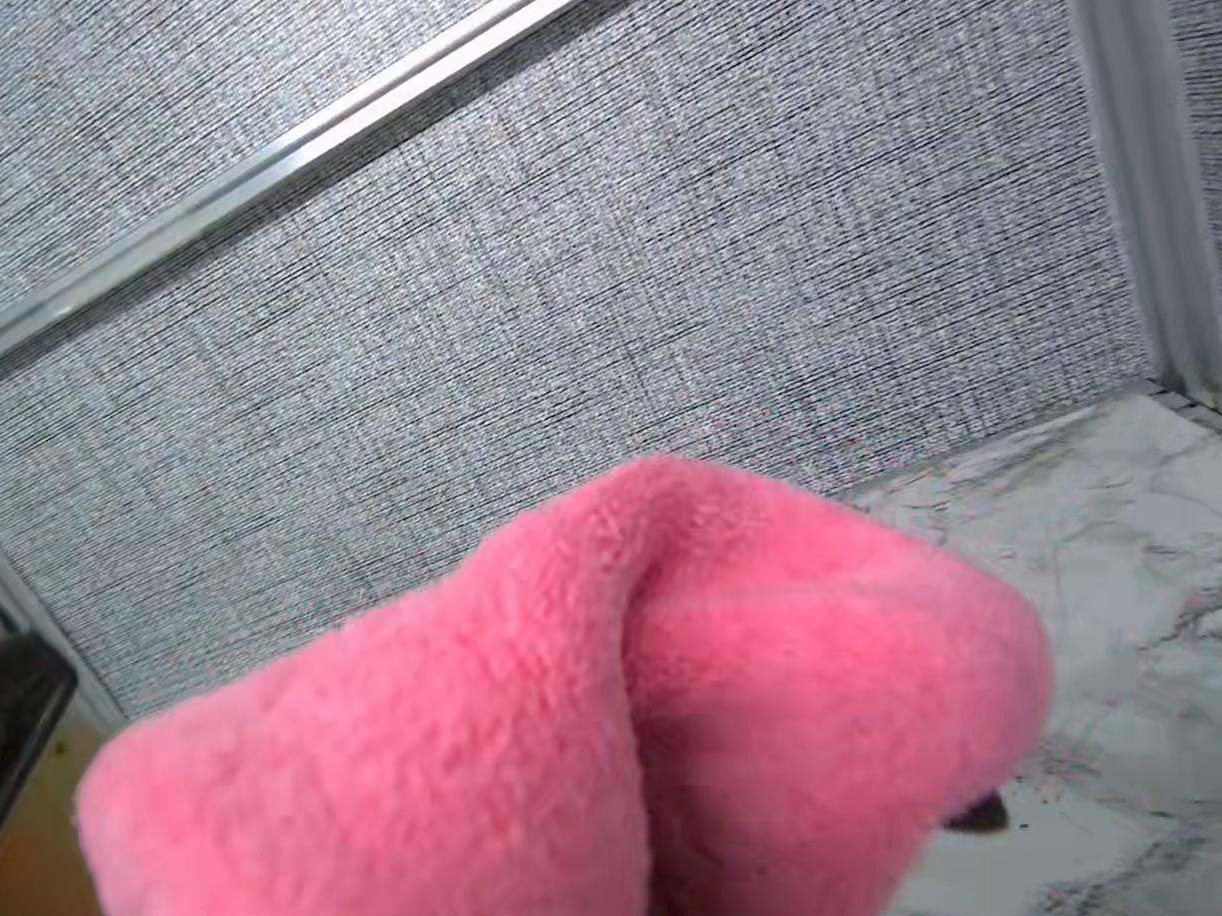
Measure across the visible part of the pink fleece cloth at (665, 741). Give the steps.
Actual span ≈ 10.1 cm
Edge pixels: (113, 741), (1034, 741)
Apparent span = 1034 − 113 = 921 px
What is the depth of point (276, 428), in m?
0.690
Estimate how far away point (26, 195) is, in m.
0.648
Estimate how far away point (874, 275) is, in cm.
54.5
